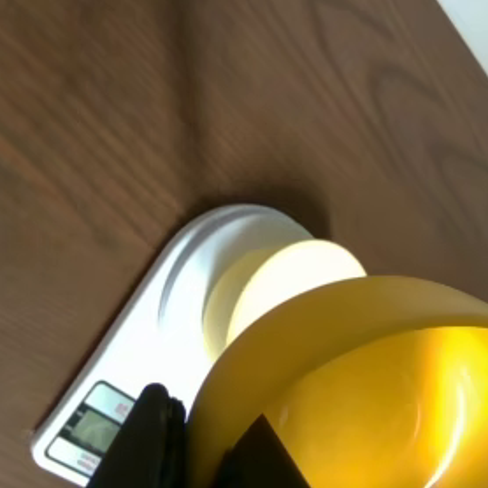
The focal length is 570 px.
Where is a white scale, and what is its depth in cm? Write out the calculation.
Pixel: (151, 351)
Endpoints: (69, 480), (264, 207)
Size in pixels = sqrt((264 - 69)^2 + (480 - 207)^2) = 335 px
True size: about 21.1 cm
Distance = focal length * true size / size in pixels = 570 * 21.1 / 335 = 35.9 cm
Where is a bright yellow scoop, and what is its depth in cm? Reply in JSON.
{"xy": [453, 423], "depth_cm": 10.2}
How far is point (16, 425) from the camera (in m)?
0.340
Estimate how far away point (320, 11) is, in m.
0.433
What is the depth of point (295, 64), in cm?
42.5
